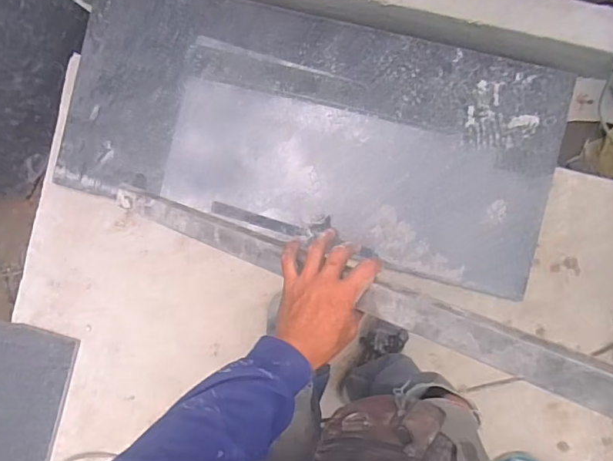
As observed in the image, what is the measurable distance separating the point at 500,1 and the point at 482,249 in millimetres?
641

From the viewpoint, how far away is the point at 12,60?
1257 millimetres

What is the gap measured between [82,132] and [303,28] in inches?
25.91

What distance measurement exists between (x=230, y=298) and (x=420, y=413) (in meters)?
0.821

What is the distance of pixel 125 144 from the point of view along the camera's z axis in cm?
127.4

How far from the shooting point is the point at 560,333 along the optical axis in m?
1.281

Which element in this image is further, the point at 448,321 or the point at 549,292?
the point at 549,292

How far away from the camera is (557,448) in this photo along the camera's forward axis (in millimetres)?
1292

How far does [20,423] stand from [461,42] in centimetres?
157.6

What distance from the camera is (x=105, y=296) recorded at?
1.315 m

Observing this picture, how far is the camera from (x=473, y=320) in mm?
494

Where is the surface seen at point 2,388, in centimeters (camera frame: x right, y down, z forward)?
(-84.6, 44.0, 131.2)

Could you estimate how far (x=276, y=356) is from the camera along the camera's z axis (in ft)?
1.616

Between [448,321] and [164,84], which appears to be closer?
[448,321]

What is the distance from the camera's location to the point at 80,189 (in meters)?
1.280

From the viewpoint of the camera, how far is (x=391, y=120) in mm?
1271

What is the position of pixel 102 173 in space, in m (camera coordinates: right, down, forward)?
(-0.551, -0.155, 1.276)

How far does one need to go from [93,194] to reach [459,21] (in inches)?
42.13

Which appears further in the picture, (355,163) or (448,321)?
(355,163)

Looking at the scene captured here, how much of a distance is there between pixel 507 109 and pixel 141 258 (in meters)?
1.050

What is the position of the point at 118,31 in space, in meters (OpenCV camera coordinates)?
(-0.515, -0.544, 1.292)
